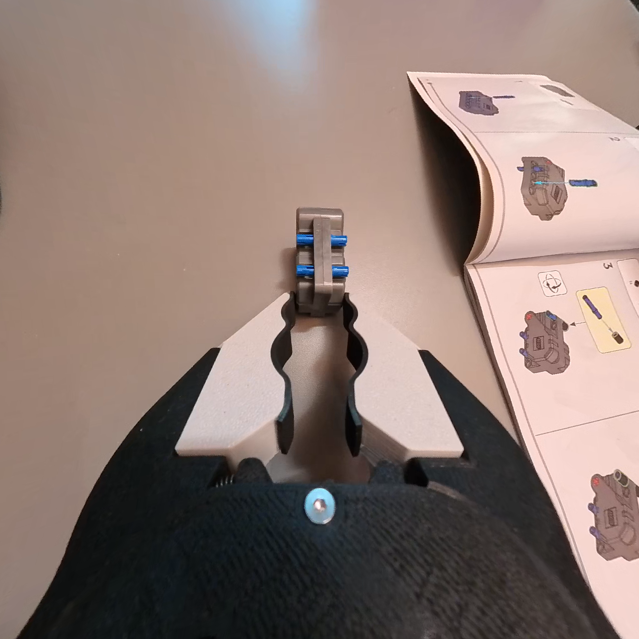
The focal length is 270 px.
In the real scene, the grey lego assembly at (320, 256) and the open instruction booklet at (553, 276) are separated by 157 millimetres, point to point.
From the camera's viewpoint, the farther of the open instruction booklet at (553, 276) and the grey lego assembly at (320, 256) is the open instruction booklet.
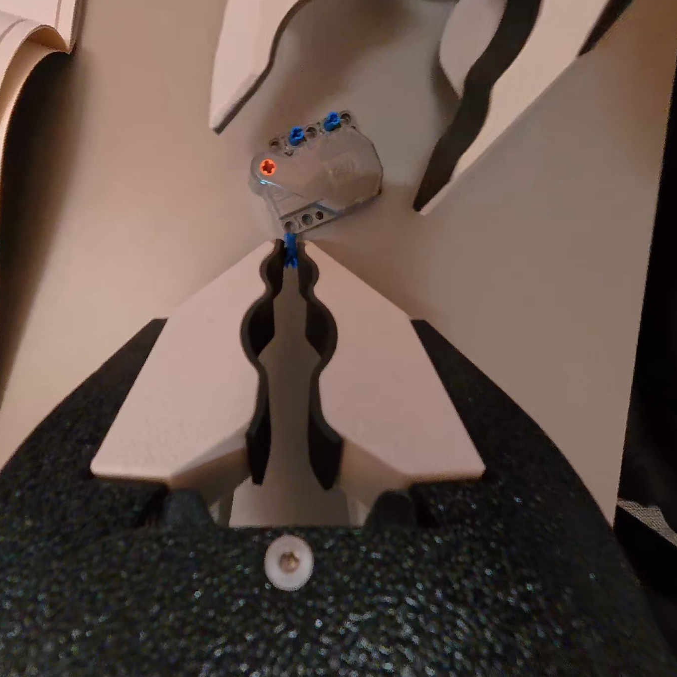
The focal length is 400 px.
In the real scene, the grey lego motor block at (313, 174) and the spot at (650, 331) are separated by 202 millimetres, point to point.
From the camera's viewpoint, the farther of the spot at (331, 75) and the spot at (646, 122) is the spot at (646, 122).
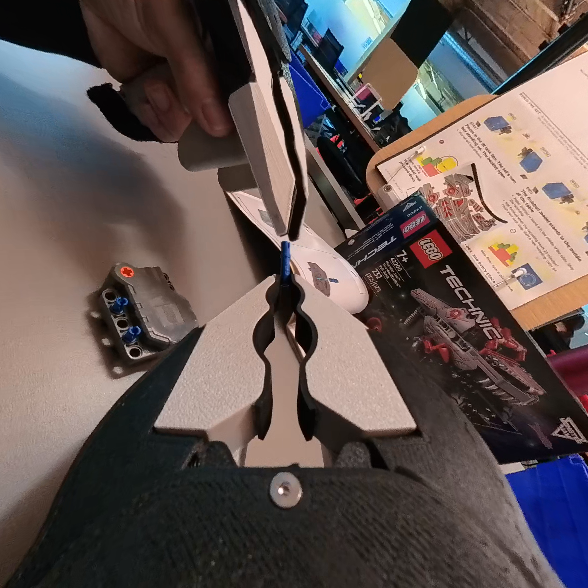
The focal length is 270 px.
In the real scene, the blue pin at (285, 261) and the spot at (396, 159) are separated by 400 millimetres, point to point.
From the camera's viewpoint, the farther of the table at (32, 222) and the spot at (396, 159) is the spot at (396, 159).
